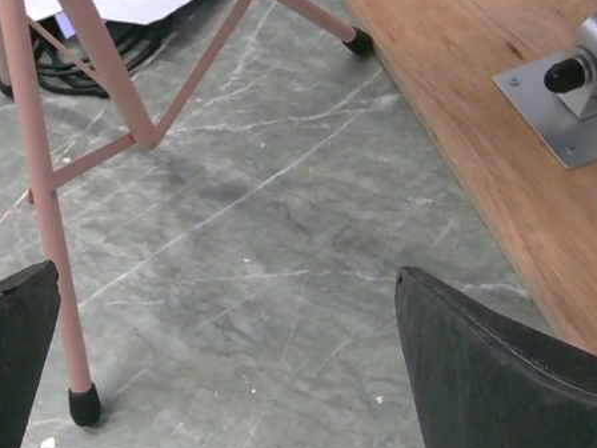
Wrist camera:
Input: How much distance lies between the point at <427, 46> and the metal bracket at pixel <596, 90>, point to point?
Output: 5.6 in
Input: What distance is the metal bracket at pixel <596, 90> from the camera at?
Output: 16.1 in
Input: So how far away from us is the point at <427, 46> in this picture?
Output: 19.6 in
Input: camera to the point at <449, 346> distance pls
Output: 4.4 in
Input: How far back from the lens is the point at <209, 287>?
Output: 16.4 in
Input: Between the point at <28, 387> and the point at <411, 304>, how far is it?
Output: 3.5 in
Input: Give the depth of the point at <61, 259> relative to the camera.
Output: 12.9 in
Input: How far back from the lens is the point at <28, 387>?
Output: 4.9 in
